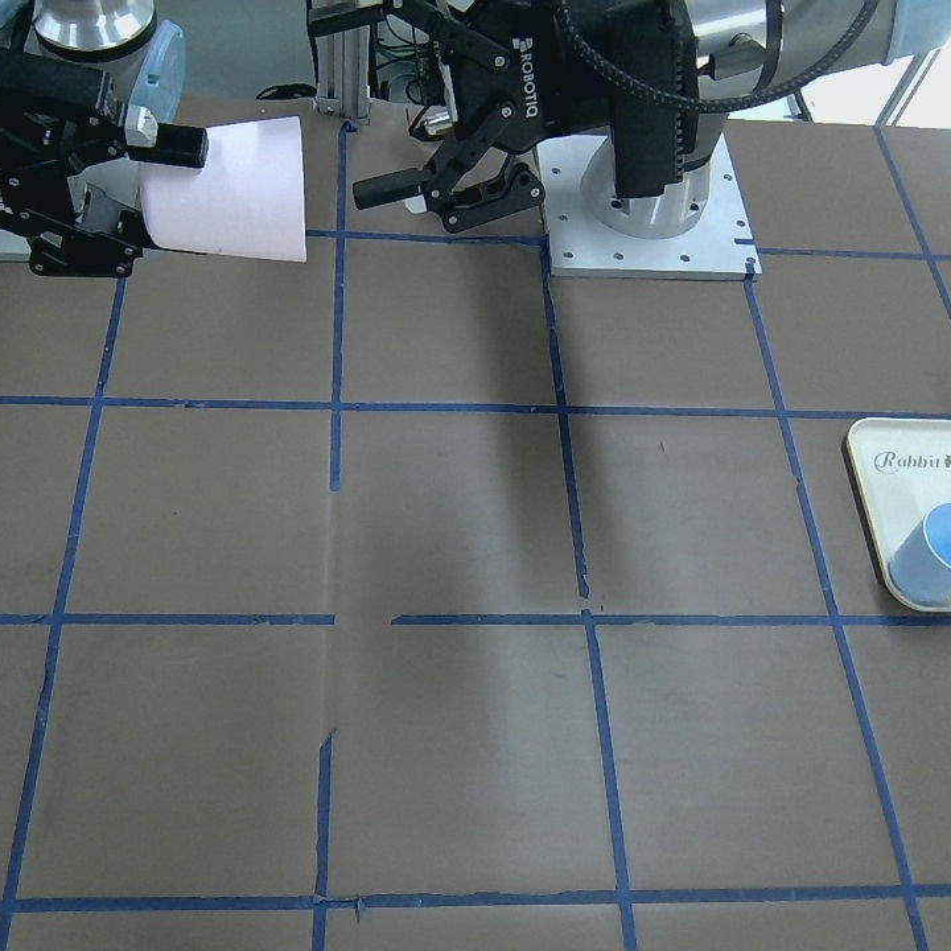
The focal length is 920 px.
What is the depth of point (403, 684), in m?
0.825
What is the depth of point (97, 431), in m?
0.941
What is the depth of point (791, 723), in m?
0.825
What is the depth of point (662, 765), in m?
0.798
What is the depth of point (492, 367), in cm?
100.2
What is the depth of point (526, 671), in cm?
83.3
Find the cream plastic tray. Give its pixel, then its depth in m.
(904, 470), 0.959 m
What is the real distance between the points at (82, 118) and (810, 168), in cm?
102.5
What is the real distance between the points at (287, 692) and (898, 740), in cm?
54.5
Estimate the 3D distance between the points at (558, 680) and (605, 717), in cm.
5.2
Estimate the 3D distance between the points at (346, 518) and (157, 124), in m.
0.492
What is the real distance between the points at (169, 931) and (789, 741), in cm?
54.4
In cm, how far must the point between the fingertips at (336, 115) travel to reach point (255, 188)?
6.0
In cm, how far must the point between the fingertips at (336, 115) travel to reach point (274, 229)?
6.9
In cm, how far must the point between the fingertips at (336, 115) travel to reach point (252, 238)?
7.8
